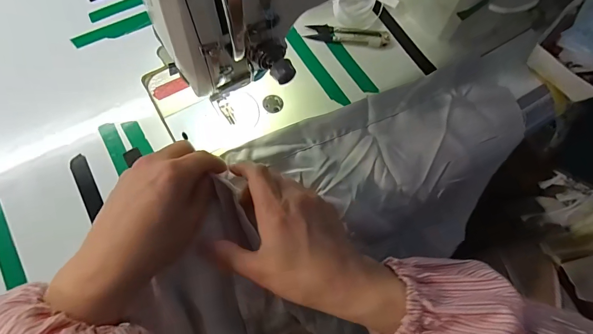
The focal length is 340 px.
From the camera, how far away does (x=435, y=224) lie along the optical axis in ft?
1.668

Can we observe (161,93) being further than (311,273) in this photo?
Yes

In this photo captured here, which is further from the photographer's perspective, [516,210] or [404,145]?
[516,210]

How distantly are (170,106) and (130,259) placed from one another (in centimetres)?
21.3

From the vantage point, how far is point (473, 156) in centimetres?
37.3

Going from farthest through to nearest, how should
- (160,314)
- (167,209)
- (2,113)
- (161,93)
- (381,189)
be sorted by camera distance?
(2,113)
(161,93)
(381,189)
(160,314)
(167,209)

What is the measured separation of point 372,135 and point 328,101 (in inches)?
2.56

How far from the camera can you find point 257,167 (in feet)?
0.893

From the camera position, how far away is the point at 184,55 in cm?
23.0

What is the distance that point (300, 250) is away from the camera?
0.244 m

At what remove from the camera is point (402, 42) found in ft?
1.384

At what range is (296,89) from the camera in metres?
0.392

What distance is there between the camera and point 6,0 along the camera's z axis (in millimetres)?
529

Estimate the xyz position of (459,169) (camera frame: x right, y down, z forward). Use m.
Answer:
(0.180, 0.003, 0.371)

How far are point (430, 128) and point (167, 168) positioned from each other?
0.278 m

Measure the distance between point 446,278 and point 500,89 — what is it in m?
0.264

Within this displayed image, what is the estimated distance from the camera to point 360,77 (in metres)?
0.401

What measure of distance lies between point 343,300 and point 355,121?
19.4 cm

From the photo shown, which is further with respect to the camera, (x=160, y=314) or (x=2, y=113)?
(x=2, y=113)

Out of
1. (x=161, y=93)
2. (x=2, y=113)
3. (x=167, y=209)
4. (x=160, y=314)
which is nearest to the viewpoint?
(x=167, y=209)

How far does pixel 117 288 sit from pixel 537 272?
704 millimetres

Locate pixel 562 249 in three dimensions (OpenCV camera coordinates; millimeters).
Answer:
(489, 151, 617)

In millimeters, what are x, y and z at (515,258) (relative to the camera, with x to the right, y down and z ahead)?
(408, 171, 626)
